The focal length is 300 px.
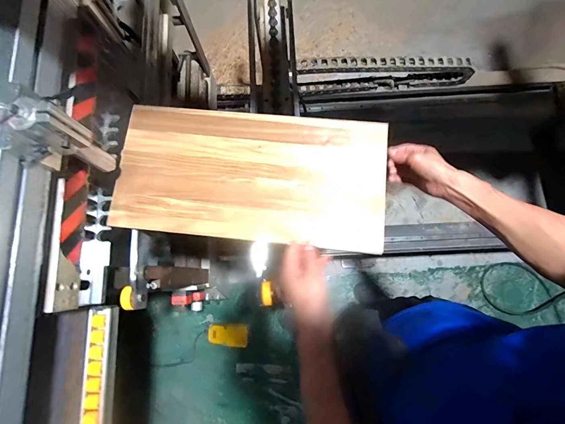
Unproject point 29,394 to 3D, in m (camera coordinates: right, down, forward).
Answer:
(-0.357, 0.257, 0.426)

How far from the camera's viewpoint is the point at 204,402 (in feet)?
4.408

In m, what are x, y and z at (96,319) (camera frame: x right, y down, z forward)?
(-0.368, 0.212, 0.595)

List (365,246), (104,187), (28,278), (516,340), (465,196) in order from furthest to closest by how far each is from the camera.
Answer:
1. (104,187)
2. (365,246)
3. (465,196)
4. (28,278)
5. (516,340)

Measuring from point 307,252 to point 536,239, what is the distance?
33.6 cm

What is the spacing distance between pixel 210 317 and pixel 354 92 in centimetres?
135.3

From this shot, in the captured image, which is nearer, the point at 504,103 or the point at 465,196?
the point at 465,196

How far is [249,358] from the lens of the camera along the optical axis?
54.03 inches

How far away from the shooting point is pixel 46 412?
475mm

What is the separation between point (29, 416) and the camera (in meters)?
0.430

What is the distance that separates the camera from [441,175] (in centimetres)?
54.5

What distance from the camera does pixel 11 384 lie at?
389mm

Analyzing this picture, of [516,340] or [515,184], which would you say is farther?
[515,184]

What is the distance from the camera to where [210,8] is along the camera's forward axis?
194.3cm

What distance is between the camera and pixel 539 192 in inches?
63.92

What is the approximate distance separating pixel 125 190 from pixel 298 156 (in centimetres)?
36.6

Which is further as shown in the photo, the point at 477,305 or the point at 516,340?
the point at 477,305

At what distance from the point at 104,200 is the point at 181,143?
0.203 metres

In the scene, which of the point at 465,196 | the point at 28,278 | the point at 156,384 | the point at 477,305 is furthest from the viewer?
the point at 477,305

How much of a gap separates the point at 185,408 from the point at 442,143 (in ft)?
6.033

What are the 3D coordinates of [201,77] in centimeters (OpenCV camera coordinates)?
(-32.7, -54.4, 122.0)

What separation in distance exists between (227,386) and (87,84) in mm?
1293

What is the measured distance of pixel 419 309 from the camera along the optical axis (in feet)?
1.919
